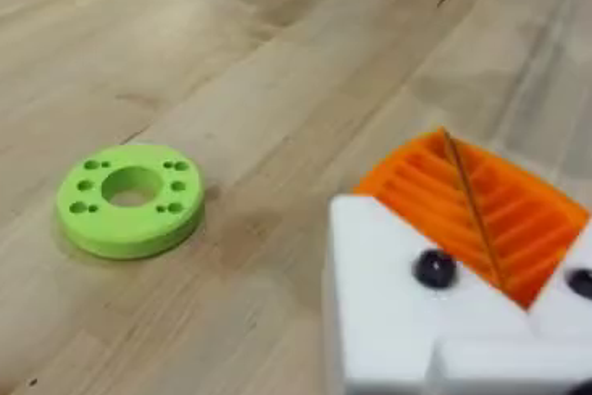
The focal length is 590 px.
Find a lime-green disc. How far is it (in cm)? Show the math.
Location: (120, 229)
Edges: (57, 202), (202, 202)
Apparent size = 202 − 57 = 145 px
True size ≈ 8.7 cm
Distance = focal length × true size ÷ apparent size = 590 × 8.7 ÷ 145 = 35.4 cm
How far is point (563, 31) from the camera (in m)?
0.640
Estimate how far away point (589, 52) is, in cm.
60.8
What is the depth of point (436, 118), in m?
0.494
